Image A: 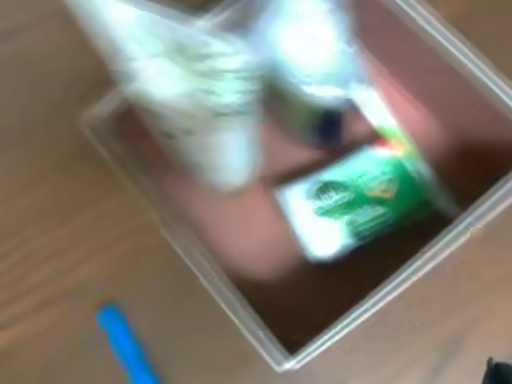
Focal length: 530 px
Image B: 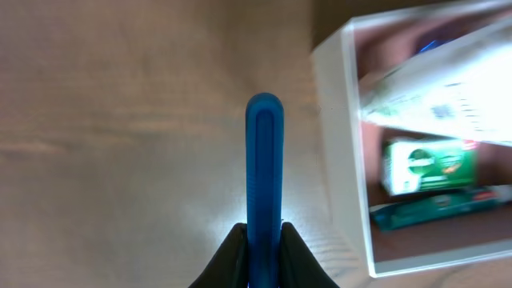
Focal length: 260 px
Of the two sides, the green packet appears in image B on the right.
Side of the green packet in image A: right.
